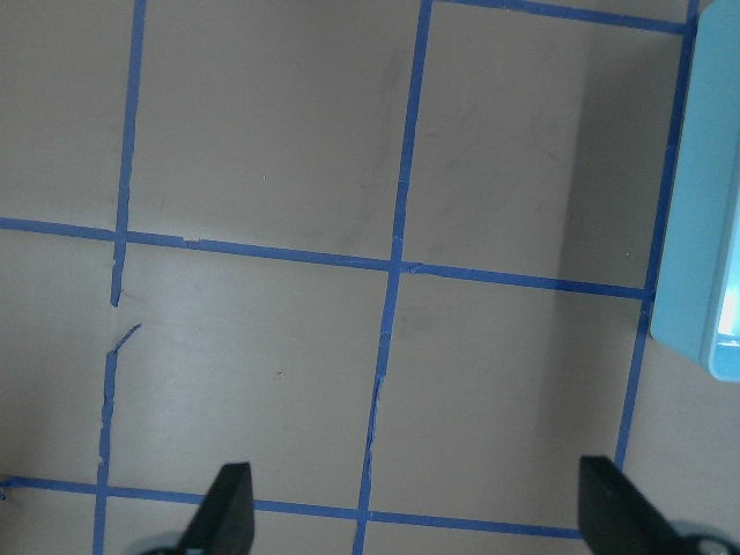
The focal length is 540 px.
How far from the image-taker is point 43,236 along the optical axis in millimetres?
476

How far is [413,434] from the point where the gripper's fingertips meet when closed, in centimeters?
36.0

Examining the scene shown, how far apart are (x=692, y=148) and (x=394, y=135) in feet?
0.841

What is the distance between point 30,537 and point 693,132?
709 millimetres

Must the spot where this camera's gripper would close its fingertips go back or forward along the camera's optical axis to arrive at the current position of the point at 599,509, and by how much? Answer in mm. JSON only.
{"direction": "back", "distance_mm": 29}

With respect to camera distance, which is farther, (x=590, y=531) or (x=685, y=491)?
(x=685, y=491)

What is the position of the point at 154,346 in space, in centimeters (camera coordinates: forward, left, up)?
(49.1, 19.9, -6.3)

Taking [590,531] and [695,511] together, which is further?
[695,511]

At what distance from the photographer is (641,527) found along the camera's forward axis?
4.35 inches

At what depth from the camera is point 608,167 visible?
0.487 m

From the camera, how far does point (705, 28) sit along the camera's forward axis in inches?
18.01

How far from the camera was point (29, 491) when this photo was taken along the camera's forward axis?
1.646 feet

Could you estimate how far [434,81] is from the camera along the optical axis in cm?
47.3

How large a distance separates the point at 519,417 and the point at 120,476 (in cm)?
37.9

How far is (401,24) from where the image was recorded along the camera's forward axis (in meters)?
0.467

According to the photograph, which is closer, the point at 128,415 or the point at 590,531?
the point at 590,531

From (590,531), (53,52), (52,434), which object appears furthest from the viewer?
(52,434)

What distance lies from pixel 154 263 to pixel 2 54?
21.8 cm

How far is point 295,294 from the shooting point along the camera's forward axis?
1.607 ft

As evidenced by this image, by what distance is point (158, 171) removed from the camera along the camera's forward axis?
18.66 inches

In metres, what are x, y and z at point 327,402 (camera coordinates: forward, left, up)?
(0.502, 0.042, -0.117)

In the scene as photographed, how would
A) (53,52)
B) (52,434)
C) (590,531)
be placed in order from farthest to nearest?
(52,434) > (53,52) > (590,531)

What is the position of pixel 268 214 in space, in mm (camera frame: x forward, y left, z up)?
(481, 93, 56)

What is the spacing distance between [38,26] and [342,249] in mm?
322

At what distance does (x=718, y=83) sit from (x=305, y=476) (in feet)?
1.616

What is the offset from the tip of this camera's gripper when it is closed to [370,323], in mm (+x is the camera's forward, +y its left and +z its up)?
(335, 13, 16)

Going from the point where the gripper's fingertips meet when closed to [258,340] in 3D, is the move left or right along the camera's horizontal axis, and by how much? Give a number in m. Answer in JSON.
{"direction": "left", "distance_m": 0.116}
